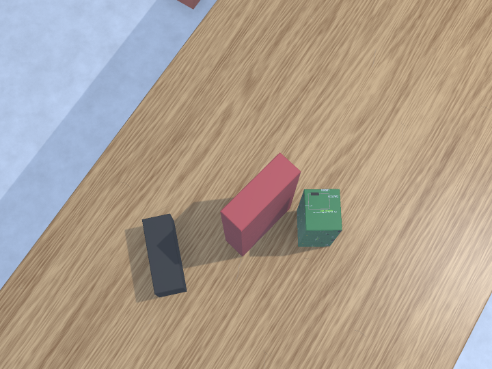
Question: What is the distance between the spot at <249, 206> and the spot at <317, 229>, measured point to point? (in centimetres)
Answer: 9.9

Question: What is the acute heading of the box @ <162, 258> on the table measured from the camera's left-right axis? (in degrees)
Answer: 78

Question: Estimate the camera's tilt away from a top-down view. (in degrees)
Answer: 16

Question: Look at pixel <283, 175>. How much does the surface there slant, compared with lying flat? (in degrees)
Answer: 0

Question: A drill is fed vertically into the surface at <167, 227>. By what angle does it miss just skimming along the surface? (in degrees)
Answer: 90

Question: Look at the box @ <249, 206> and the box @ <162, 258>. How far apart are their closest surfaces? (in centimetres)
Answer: 6.2

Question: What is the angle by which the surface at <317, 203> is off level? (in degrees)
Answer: 0

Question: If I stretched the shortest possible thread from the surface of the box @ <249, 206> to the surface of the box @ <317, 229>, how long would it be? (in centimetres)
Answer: 0.9

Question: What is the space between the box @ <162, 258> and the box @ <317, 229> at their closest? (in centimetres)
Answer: 15.5

